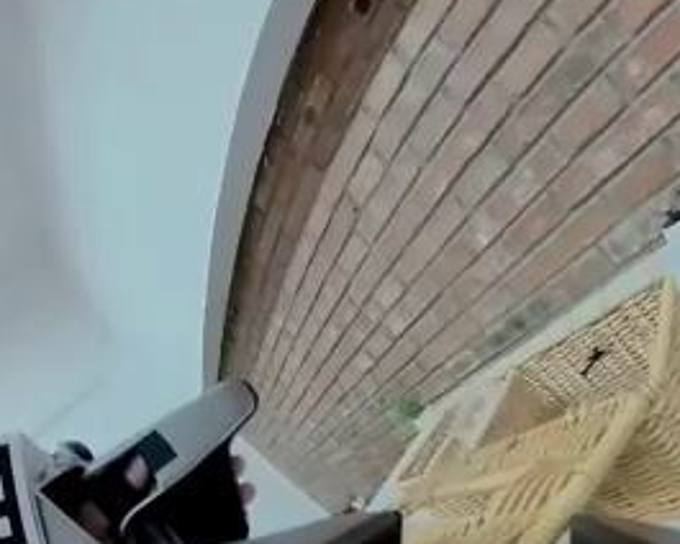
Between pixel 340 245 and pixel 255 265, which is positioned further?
pixel 255 265

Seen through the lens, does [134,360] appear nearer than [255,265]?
No

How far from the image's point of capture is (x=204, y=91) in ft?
2.409

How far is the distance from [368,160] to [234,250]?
0.504 meters

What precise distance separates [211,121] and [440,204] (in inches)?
17.97

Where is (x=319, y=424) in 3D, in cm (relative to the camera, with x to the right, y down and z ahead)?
(-9.8, 56.5, 143.7)

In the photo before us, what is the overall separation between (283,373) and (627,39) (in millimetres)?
1337

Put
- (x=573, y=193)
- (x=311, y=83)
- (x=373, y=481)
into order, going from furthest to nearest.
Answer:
(x=373, y=481) > (x=311, y=83) > (x=573, y=193)

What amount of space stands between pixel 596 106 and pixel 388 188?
15.44 inches

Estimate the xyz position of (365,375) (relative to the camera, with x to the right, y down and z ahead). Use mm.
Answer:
(62, 286, 1067)

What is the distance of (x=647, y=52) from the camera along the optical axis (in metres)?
0.352

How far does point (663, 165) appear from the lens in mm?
386

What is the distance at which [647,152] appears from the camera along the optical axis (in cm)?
39.6

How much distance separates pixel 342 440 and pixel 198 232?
86.3 cm

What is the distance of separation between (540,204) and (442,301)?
0.295 m

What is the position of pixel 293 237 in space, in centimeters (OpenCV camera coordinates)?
(-11.2, -8.4, 99.1)

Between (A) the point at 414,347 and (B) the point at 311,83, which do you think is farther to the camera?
(A) the point at 414,347

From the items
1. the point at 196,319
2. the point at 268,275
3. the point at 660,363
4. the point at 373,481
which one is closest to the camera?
the point at 660,363

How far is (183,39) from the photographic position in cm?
71.4

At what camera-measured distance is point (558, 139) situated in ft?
1.573

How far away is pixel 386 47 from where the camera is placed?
611mm

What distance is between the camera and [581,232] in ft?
1.658

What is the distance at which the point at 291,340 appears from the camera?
1.239 meters
